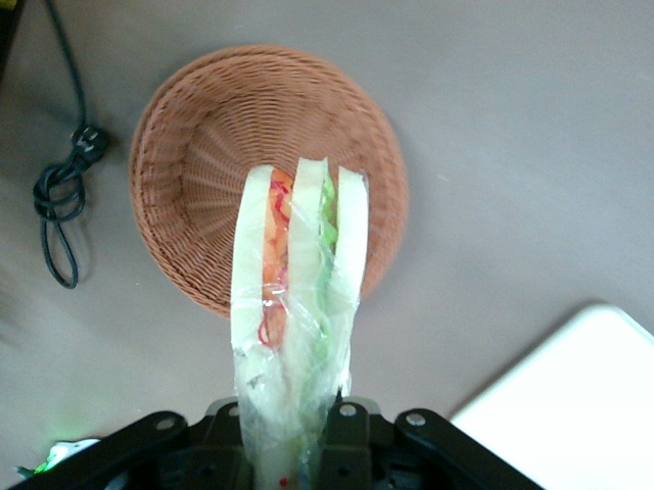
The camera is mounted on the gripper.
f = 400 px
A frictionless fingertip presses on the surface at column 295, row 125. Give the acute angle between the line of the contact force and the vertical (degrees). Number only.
2

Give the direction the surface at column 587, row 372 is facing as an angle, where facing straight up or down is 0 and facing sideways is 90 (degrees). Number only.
1

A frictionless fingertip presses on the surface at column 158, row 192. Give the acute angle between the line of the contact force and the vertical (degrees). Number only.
59

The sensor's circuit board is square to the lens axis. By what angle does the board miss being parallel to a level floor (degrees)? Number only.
19

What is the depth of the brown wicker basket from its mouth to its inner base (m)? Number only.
0.04

